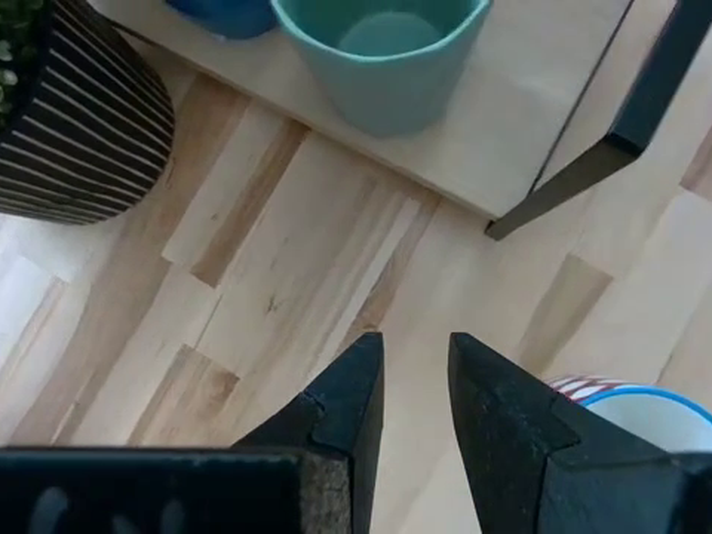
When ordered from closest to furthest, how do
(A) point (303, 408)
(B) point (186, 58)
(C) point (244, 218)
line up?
(A) point (303, 408) → (B) point (186, 58) → (C) point (244, 218)

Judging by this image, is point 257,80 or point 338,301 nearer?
point 257,80

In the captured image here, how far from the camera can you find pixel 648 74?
11.7 cm

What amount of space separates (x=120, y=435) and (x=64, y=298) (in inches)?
3.85

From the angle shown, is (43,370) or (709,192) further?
(43,370)

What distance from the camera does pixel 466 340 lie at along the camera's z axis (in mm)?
99

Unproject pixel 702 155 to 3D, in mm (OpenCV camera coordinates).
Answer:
(215, -70, 286)

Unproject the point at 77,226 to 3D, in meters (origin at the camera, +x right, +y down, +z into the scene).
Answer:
(-0.186, -0.027, 0.330)

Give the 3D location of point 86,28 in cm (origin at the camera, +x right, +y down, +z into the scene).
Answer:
(-13.0, -11.5, 23.8)

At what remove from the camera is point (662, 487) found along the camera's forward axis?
0.038m

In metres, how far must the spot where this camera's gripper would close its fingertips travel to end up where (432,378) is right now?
0.195

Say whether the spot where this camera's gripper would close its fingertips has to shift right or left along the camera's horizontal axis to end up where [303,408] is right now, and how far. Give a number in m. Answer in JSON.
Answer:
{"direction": "left", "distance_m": 0.023}

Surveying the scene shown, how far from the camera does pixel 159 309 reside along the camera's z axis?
319mm

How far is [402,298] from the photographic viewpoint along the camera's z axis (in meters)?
0.301

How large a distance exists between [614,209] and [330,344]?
0.645 ft

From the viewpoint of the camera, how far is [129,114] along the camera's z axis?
275 mm

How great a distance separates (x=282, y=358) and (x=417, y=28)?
21.1 cm

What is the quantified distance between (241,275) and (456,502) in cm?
19.4

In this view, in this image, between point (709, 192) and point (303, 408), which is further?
point (709, 192)

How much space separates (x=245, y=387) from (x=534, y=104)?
24.0 centimetres

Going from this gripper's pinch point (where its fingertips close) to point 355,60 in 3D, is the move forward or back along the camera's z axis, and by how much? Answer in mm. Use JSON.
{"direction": "forward", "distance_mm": 66}

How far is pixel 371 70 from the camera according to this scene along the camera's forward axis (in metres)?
0.182

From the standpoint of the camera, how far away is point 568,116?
0.829ft

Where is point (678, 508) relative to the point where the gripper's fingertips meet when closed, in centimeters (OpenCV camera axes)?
(1.0, -0.1, -7.2)

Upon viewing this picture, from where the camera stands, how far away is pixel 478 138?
25.8 cm

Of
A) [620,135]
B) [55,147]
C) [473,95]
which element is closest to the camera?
[620,135]

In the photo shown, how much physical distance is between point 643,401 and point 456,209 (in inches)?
6.16
